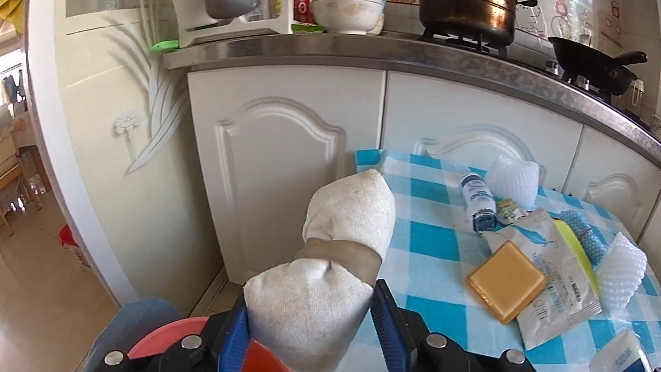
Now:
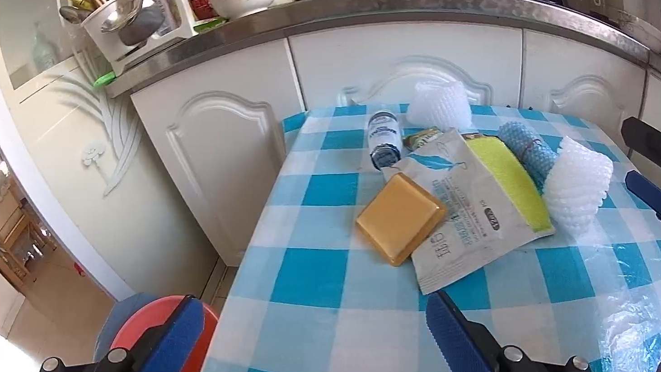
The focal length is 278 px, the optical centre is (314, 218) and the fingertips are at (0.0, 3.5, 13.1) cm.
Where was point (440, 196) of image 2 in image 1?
[538, 267]
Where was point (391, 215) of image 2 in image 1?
[503, 278]
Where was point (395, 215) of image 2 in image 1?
[507, 279]
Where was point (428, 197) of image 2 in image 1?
[535, 268]
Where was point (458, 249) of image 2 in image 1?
[553, 315]
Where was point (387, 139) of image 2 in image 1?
[488, 205]
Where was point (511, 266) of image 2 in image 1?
[576, 331]
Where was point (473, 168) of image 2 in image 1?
[563, 249]
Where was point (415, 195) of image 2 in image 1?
[526, 264]
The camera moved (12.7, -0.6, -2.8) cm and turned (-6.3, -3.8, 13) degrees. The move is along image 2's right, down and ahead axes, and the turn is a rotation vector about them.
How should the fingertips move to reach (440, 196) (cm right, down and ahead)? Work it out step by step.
Match in image 1: (538, 267)
Lens distortion: too large to triangulate
Estimated depth ~ 21.4 cm
Right of the camera ~ 10.5 cm
Down from the camera ~ -1.8 cm
From the fingertips = (right, down, depth) - fingertips = (10.5, -1.8, 21.4) - (0.0, 3.5, 13.1) = (10.5, -5.3, 8.3) cm
Would the fingertips close on that exact spot? no
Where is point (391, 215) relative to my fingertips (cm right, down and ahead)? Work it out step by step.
Match in image 1: (503, 278)
Lens distortion: too large to triangulate
Estimated depth ~ 22.1 cm
Right of the camera ~ 6.3 cm
Down from the camera ~ -0.2 cm
From the fingertips = (right, down, depth) - fingertips = (6.3, -0.2, 22.1) - (0.0, 3.5, 13.1) = (6.3, -3.7, 9.0) cm
Would the fingertips close on that exact spot? no
